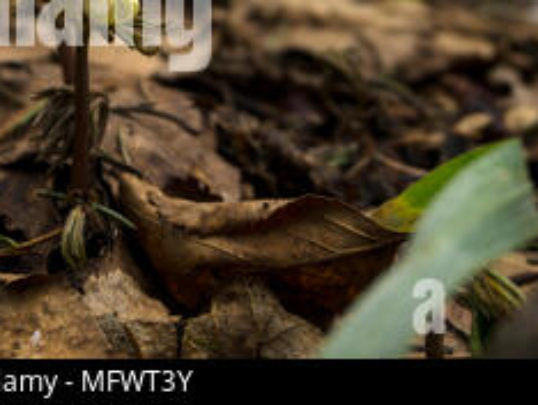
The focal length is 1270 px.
(1) Estimate the plant stem at <81, 125>'s real width, not how big it looks in the image.
Solution: 0.4 cm
(2) Which is at less depth: the broad green leaf at <444, 249> or the anemone plant at <97, 12>?
A) the broad green leaf
B) the anemone plant
Solution: A) the broad green leaf
(3) For this image, determine the depth of the plant stem at <81, 125>.
A) 27.2 cm
B) 17.3 cm
C) 11.0 cm
Solution: A) 27.2 cm
